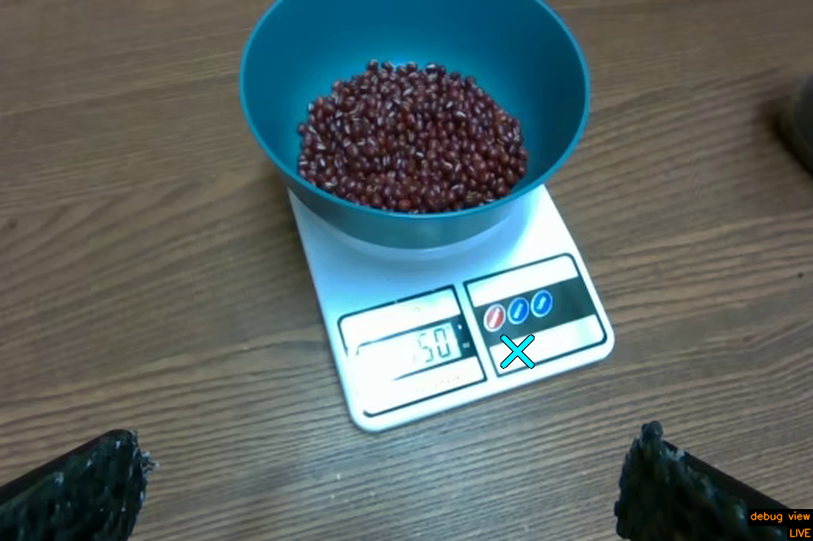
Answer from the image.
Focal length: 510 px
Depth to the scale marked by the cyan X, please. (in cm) 27.6 centimetres
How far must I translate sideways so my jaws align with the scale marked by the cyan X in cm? 6.9 centimetres right
